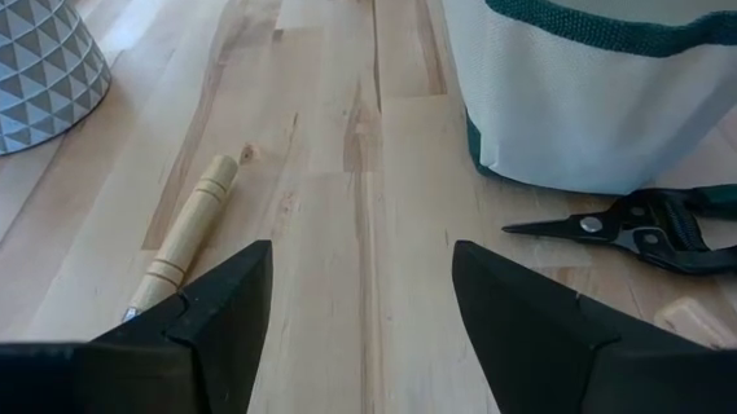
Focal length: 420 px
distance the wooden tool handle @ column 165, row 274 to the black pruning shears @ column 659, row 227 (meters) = 0.218
